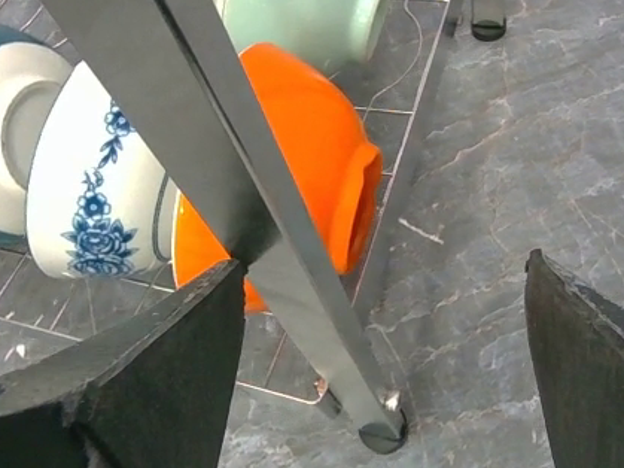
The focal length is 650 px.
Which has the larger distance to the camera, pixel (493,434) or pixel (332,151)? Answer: Pixel (493,434)
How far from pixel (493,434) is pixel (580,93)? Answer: About 20.6 centimetres
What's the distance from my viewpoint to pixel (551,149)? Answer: About 35.4 centimetres
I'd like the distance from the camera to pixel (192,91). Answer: About 10.7 centimetres
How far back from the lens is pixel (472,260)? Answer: About 33.6 centimetres
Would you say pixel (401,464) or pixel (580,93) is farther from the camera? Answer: Pixel (580,93)
